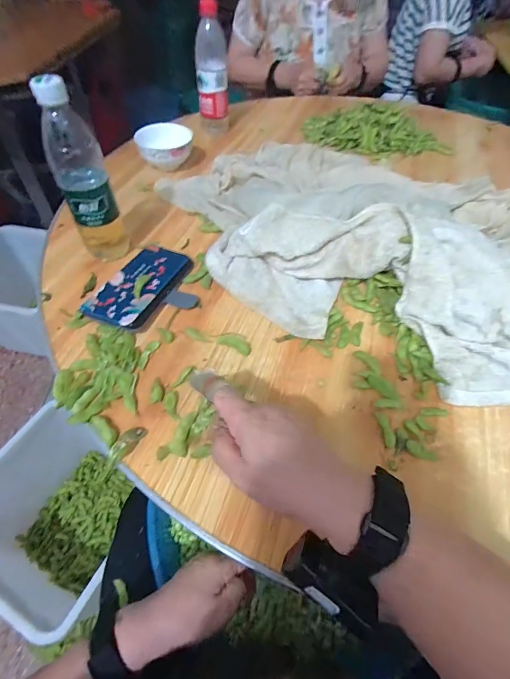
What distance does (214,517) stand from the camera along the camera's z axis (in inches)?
13.01

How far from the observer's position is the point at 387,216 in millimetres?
465

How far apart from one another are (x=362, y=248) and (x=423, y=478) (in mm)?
304

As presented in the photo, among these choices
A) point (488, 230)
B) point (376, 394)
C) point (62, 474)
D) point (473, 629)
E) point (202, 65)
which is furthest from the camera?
point (62, 474)

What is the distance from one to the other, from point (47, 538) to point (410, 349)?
3.352 ft

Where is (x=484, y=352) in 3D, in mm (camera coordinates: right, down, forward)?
(278, 16, 421)

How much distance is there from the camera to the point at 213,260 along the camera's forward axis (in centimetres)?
52.2

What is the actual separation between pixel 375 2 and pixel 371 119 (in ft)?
1.714

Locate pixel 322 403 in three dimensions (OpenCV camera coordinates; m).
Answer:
(0.078, 0.074, 0.401)

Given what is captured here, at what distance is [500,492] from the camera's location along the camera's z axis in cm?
35.1

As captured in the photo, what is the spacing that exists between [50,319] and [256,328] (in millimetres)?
277

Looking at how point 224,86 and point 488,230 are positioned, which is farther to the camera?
point 224,86

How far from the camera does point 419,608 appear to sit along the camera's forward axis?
9.72 inches

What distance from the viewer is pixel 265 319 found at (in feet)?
1.565

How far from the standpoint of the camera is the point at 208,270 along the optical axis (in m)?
0.518

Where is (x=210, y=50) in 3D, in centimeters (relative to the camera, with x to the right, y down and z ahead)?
(-8.8, -57.2, 68.6)

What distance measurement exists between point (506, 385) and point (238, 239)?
0.403m

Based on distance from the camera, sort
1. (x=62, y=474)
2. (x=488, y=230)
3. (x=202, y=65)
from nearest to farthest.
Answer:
1. (x=488, y=230)
2. (x=202, y=65)
3. (x=62, y=474)

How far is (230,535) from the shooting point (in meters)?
0.322

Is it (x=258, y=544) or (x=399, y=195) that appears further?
(x=399, y=195)

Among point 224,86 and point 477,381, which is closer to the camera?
point 477,381

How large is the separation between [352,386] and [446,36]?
1411 millimetres

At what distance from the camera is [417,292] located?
45.2 centimetres
